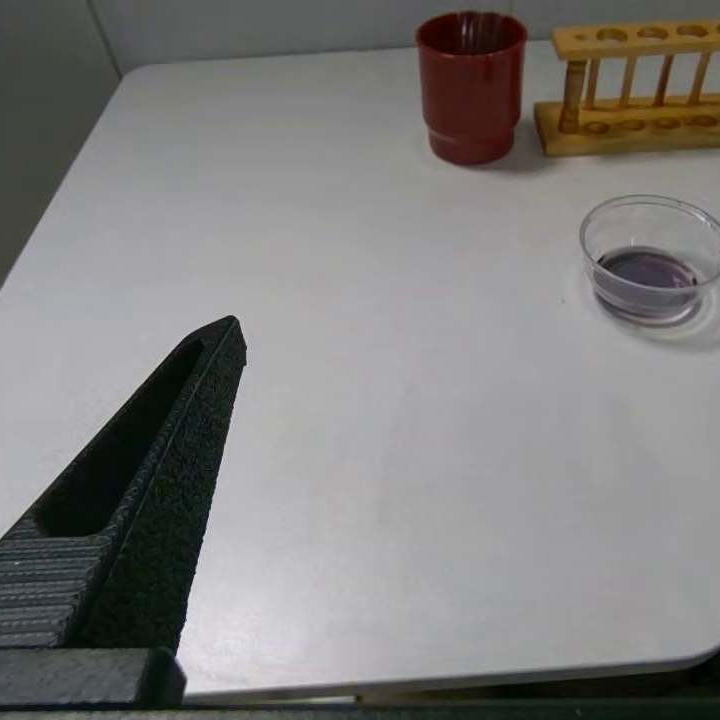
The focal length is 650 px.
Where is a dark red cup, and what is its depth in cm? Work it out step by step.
Location: (473, 71)
Edges: (422, 89), (521, 89)
Apparent size = 521 - 422 = 99 px
True size ~ 7.3 cm
Depth = focal length * true size / apparent size = 650 * 7.3 / 99 = 47.9 cm
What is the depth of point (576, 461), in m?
0.331
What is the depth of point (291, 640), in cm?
27.8
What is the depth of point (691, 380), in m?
0.363
